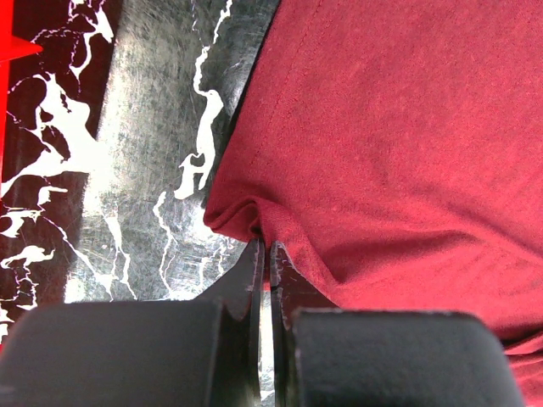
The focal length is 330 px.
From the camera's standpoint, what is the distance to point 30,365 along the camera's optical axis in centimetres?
3.0

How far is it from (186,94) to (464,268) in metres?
0.206

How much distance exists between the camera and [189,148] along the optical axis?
0.147 metres

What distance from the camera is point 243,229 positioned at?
6.67 inches

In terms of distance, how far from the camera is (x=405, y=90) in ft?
0.514

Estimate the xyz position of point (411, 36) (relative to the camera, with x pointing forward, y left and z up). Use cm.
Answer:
(14.5, -6.1, 7.5)

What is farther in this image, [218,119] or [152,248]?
[152,248]

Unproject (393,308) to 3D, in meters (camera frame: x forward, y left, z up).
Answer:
(0.226, -0.083, -0.070)

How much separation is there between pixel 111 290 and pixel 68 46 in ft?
0.382

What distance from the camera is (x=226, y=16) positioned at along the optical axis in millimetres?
126

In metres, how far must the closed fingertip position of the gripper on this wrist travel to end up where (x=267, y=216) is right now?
0.020

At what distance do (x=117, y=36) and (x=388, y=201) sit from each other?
0.147 metres

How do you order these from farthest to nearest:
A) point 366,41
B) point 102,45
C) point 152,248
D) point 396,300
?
point 396,300, point 152,248, point 366,41, point 102,45

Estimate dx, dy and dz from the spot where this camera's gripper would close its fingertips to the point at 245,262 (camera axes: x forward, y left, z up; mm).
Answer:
(-35, 7, 0)

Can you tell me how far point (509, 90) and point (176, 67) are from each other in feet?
0.538

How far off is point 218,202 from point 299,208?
42 millimetres

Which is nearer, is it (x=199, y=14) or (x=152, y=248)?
(x=199, y=14)

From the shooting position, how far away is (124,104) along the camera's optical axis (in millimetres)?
133

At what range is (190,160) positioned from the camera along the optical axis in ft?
0.492

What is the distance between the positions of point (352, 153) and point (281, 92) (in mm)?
48

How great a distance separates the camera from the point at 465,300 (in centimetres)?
23.9

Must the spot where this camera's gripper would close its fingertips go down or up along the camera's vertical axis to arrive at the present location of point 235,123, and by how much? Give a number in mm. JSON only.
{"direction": "up", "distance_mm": 56}

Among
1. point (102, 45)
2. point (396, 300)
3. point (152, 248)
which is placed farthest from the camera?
point (396, 300)

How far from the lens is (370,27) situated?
0.458 feet

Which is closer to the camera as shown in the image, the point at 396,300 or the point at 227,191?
the point at 227,191

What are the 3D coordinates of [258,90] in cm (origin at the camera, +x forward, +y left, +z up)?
(14.2, 0.6, 5.0)

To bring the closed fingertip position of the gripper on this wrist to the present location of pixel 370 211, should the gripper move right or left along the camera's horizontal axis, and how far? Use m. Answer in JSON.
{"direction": "right", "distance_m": 0.056}
